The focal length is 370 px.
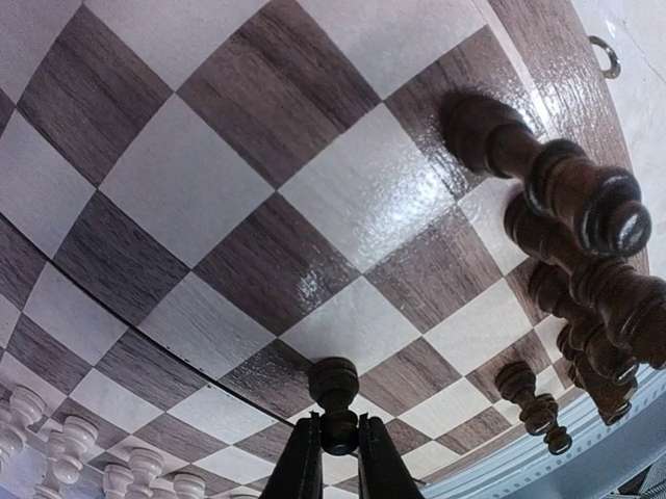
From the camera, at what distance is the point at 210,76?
0.212ft

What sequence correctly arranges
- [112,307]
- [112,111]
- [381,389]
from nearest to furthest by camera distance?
[112,111], [112,307], [381,389]

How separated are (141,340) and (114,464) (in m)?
0.10

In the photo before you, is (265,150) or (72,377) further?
(72,377)

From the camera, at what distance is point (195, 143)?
71mm

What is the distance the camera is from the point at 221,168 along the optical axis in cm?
7.5

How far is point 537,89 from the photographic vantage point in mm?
72

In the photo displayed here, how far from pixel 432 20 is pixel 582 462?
39.9cm

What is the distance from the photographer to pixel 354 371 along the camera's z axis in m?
0.11

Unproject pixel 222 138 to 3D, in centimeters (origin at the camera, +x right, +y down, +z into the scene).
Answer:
(-2.3, -2.3, 7.1)

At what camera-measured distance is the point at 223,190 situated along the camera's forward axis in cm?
7.7

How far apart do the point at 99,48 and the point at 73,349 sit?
9.1cm

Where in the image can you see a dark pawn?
(333, 383)

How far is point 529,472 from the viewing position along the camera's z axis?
0.25 meters

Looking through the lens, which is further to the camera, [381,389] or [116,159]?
[381,389]

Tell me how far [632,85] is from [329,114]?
118 mm

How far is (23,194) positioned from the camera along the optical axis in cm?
6.9

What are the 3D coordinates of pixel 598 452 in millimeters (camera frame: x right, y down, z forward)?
(267, 204, 263)

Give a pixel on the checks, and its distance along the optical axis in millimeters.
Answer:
[239,261], 86 millimeters
